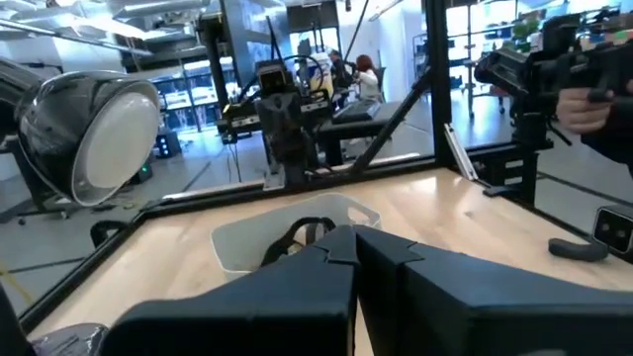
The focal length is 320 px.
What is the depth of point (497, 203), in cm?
54.5
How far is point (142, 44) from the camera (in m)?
4.208
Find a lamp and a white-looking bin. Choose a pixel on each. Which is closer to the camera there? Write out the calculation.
Lamp: at (82, 117), depth ≈ 25.5 cm
White-looking bin: at (242, 238), depth ≈ 43.7 cm
Depths: 25.5 < 43.7
Answer: lamp
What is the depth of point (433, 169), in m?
0.769
